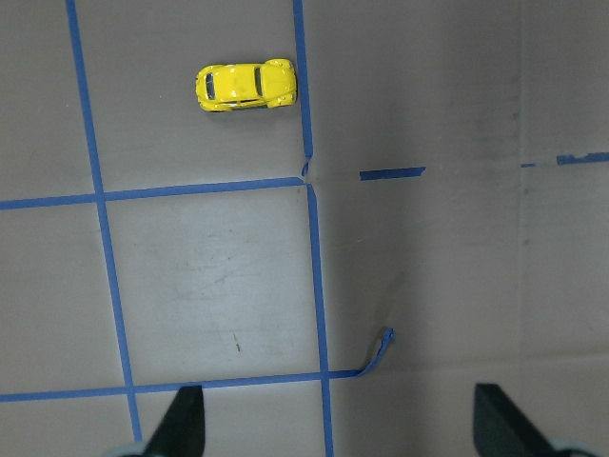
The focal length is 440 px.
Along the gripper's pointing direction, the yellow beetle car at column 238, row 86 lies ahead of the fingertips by 307 millimeters.
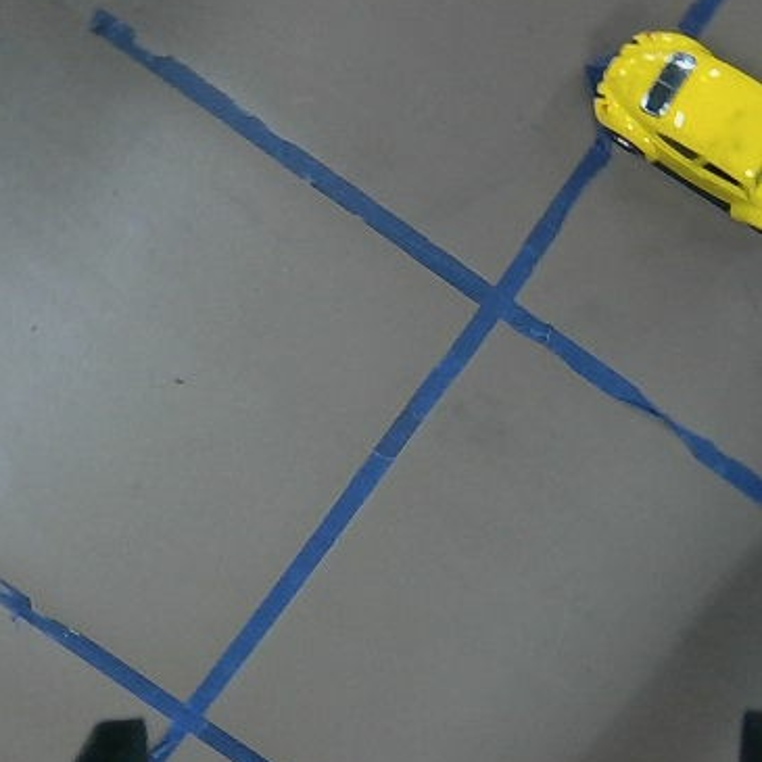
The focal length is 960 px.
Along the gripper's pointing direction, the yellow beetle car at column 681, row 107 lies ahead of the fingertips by 229 millimeters.
